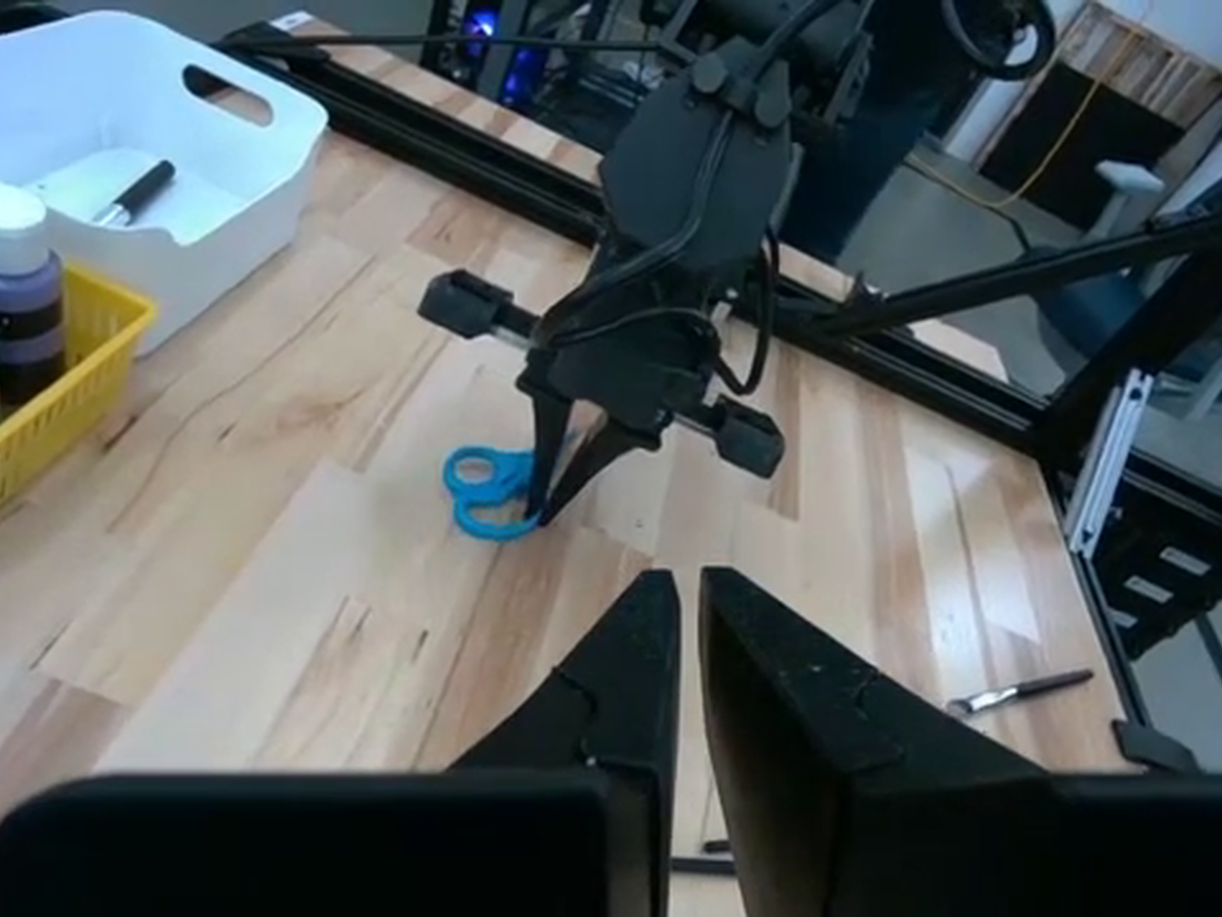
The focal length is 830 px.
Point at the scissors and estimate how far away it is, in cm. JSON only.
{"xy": [482, 492], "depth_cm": 42.3}
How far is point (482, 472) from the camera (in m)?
0.439
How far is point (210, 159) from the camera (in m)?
0.502
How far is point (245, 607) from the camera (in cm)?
33.4
